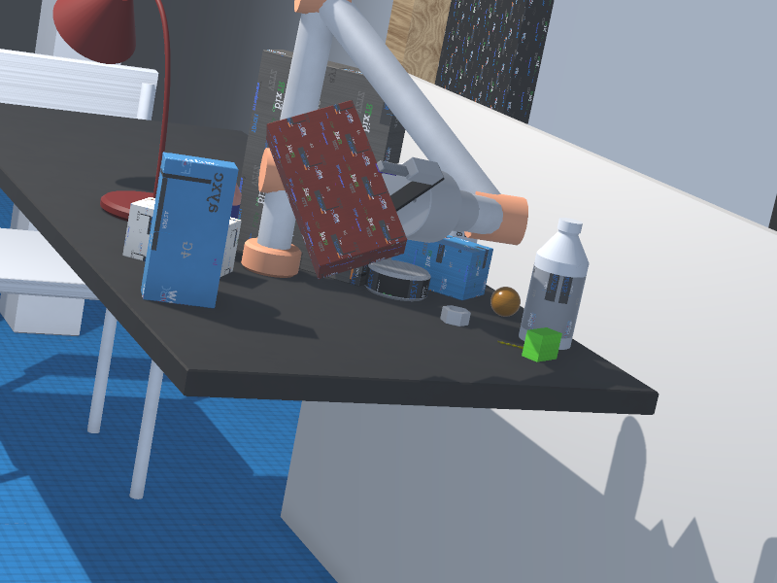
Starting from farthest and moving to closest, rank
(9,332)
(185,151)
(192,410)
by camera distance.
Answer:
(9,332)
(192,410)
(185,151)

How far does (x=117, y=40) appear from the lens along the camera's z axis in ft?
8.236

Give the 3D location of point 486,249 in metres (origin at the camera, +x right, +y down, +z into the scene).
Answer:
(0.134, -0.058, 2.302)

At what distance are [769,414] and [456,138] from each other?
0.564 metres

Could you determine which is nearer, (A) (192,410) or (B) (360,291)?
(B) (360,291)

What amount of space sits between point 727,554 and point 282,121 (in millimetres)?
911

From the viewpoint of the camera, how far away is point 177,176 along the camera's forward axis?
6.380 ft

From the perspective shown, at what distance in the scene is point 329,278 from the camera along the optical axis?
2256mm

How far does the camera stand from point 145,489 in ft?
11.864

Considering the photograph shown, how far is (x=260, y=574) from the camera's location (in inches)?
129.99

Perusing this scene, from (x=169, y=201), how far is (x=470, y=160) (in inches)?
14.44

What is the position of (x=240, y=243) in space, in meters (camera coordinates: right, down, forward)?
(-0.203, -0.066, 2.306)

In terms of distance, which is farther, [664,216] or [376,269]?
[664,216]

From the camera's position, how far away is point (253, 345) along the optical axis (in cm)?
188.0

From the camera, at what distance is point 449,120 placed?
3047mm

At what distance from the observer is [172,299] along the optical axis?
1.984 m

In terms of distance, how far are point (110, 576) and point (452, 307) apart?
128.0cm
